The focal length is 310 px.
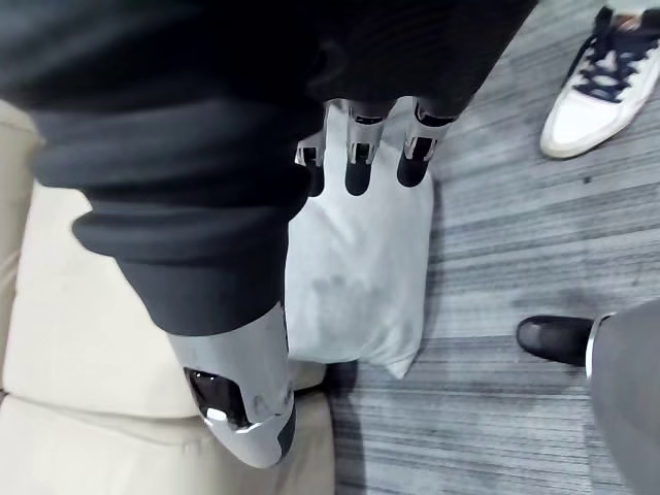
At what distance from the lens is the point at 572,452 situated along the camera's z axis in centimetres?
44.2

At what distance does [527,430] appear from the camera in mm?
472

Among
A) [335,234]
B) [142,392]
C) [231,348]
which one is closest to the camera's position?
[231,348]

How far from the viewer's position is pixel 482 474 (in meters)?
0.488

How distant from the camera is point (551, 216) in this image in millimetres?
505

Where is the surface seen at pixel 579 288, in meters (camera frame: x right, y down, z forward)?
(0.392, 0.043, 0.471)

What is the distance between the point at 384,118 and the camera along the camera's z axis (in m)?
0.136

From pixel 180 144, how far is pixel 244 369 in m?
0.048

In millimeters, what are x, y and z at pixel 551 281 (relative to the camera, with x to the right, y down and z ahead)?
(363, 33, 490)

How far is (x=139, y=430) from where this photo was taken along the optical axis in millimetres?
338

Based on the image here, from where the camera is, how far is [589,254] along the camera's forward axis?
472 millimetres

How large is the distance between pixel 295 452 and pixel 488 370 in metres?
0.358

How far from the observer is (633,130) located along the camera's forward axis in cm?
46.6

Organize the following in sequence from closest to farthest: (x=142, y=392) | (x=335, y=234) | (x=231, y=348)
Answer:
(x=231, y=348) → (x=142, y=392) → (x=335, y=234)

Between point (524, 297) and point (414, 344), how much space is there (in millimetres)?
193

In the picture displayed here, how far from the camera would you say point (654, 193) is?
1.458 ft

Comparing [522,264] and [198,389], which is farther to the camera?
[522,264]

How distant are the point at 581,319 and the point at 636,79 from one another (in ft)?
1.204

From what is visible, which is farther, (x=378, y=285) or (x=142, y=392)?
(x=378, y=285)

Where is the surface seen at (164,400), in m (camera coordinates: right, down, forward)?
(-0.173, 0.155, 0.343)

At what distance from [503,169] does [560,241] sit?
0.507 feet

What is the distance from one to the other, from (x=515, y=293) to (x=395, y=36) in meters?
0.553
